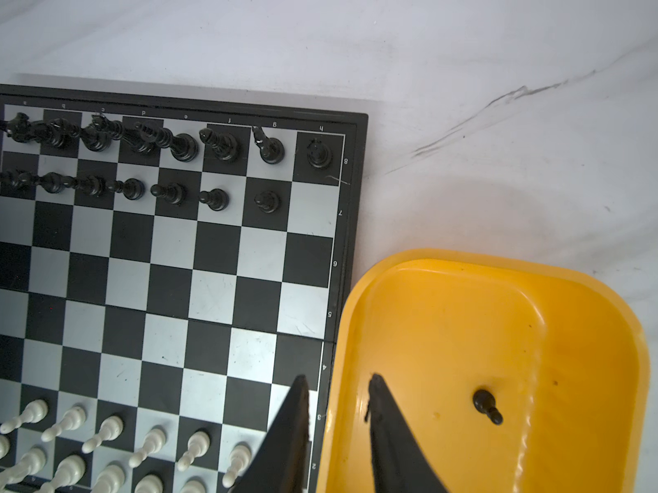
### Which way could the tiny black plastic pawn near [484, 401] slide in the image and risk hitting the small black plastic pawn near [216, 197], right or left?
Left

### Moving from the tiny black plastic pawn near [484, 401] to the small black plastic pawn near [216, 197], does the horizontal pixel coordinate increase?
No

